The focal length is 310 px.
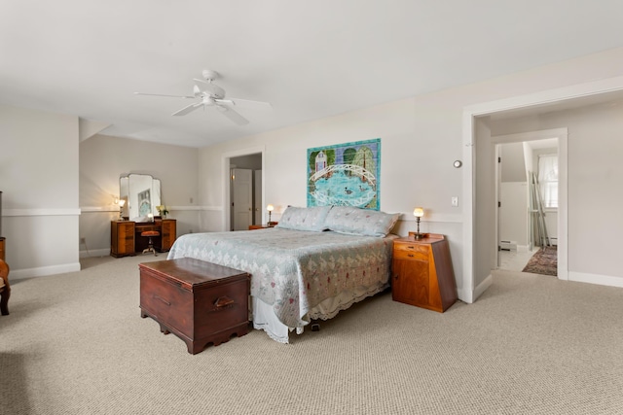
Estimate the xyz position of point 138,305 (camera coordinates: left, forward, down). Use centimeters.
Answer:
(179, 326, 102)

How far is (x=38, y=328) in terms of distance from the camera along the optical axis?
106 inches

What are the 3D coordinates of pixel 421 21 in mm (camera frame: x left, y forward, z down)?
(-808, 2324, -1372)

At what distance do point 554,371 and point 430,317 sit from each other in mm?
1047

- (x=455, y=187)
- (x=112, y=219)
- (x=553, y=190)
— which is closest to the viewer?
(x=455, y=187)

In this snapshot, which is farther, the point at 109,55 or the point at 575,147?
the point at 575,147

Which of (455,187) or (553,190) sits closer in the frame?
(455,187)

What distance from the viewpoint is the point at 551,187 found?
7.54m

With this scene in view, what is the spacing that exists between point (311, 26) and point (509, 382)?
9.01 feet

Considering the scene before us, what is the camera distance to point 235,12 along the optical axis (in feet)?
7.18

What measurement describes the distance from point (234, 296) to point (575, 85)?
140 inches

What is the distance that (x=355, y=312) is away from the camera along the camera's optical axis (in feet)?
10.2

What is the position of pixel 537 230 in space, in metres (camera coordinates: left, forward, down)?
(-5.36, 7.46, 0.55)

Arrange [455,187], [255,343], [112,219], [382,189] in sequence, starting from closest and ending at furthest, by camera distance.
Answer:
[255,343] < [455,187] < [382,189] < [112,219]

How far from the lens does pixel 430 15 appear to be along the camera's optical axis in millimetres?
2242

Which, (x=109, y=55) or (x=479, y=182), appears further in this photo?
(x=479, y=182)

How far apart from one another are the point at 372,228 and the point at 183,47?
8.75 feet

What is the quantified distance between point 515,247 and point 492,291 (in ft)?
12.2

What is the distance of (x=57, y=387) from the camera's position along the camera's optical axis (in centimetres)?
183

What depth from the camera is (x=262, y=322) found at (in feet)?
8.58

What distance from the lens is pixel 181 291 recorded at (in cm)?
234

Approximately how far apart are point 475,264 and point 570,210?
194 cm

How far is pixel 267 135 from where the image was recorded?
5836 mm
